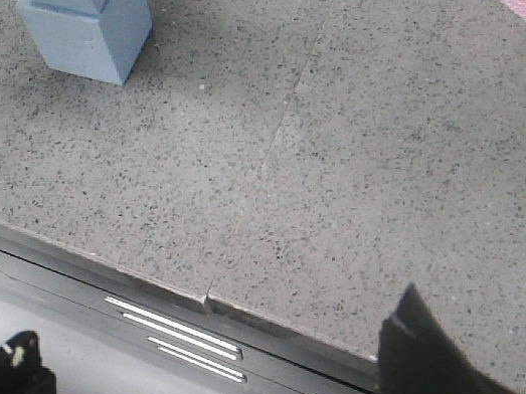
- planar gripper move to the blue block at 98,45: left: 3 inches, up: 3 inches
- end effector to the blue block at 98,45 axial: 10 inches
